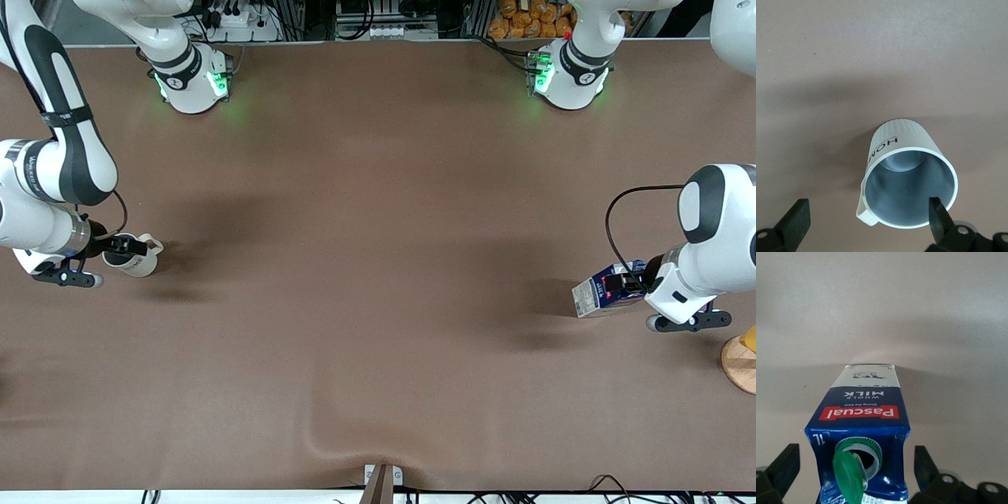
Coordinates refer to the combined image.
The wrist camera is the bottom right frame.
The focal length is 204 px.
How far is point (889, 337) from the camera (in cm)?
29.2
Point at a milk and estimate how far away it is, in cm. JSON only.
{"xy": [860, 426], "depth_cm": 12.9}
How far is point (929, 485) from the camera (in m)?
0.10
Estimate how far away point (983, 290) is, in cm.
26.9
